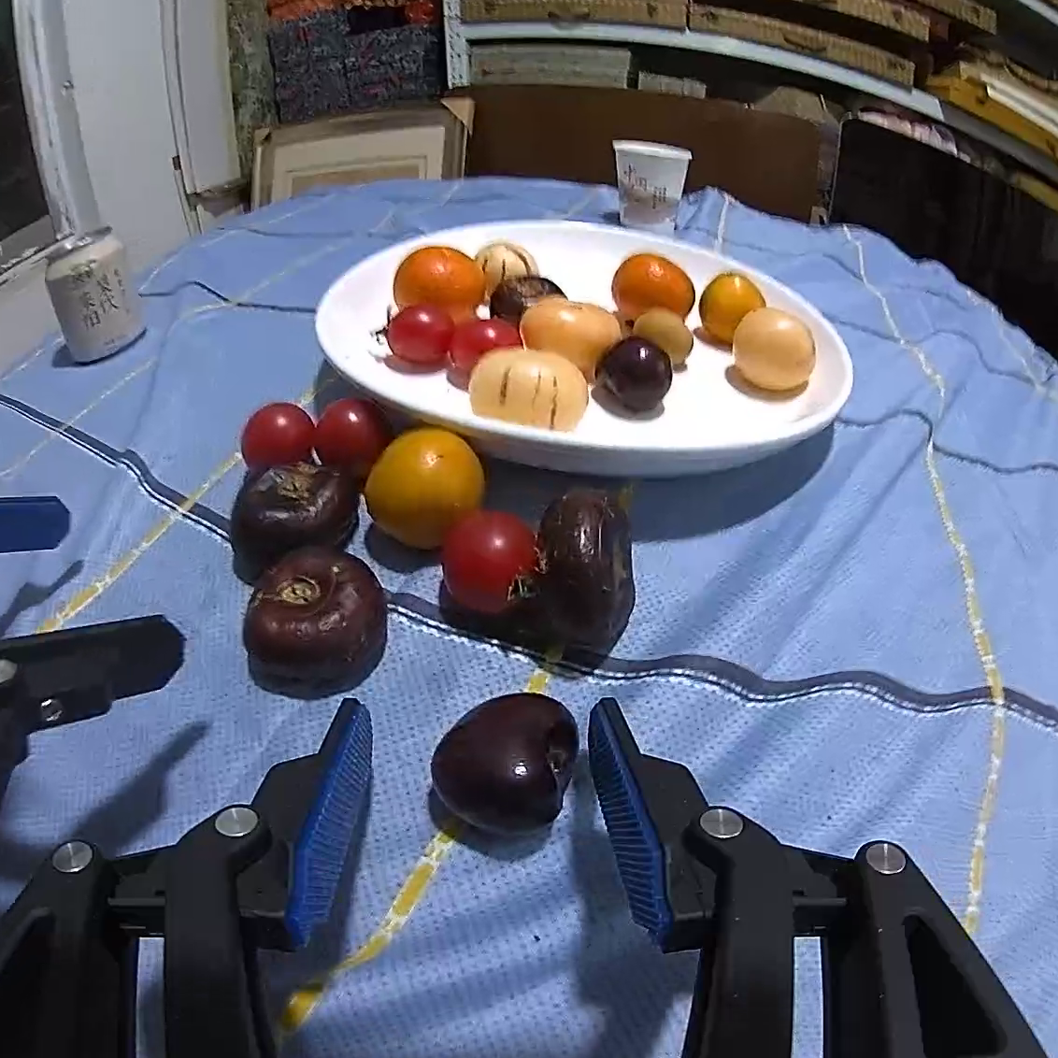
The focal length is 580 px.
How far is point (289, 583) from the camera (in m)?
0.16
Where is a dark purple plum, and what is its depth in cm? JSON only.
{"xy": [507, 761], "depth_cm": 11.0}
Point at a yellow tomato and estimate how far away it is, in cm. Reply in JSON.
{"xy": [425, 485], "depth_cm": 16.9}
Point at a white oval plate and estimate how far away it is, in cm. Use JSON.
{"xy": [788, 427], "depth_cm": 17.5}
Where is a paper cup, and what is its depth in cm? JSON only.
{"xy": [652, 181], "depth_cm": 41.6}
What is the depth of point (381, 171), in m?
1.20
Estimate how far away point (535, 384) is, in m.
0.18
